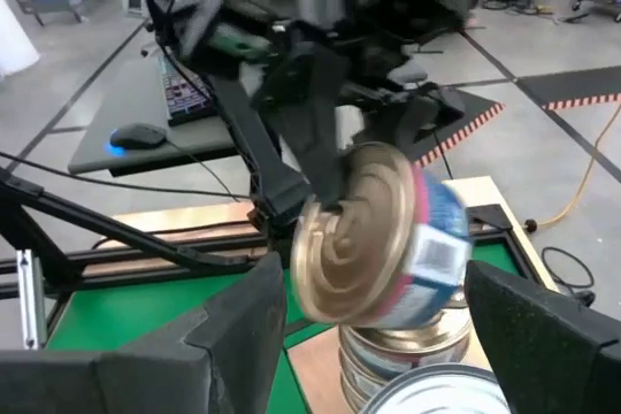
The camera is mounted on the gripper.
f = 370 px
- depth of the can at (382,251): 16 cm
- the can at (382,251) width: 8 cm
